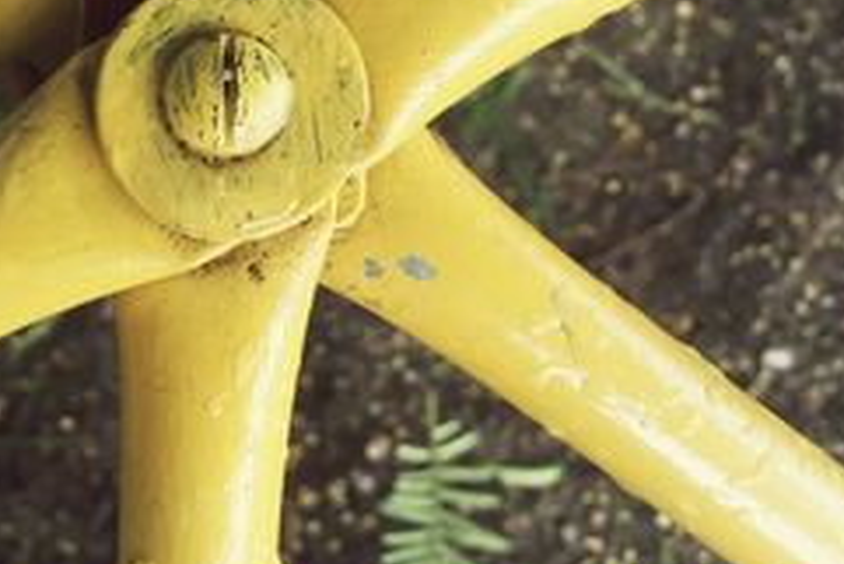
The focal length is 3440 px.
Tell me the distance between the camera and the metal bolt.
61.5cm.
quick q: the yellow metal arm @ (211, 415) under 130cm from the cam?
Yep.
how far away is the central hub @ (232, 106) from the camera in this shot
61.6cm.
What distance separates the spot at pixel (162, 331) from the camera?
65.2cm.
Estimate depth: the spot at pixel (611, 439).
66.8cm.
